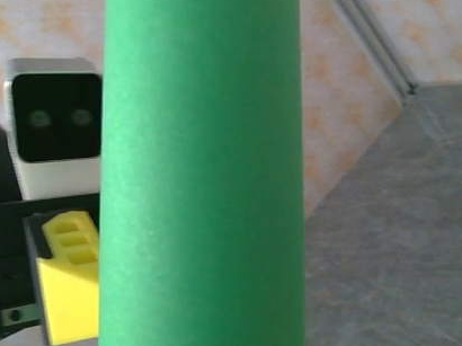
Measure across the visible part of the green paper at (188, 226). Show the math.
True size ≈ 3.2 cm
Edge pixels: (100, 226), (302, 226)
Size in pixels = 302 - 100 = 202 px
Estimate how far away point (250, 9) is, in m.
0.065
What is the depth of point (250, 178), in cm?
6.3
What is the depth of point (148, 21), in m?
0.065
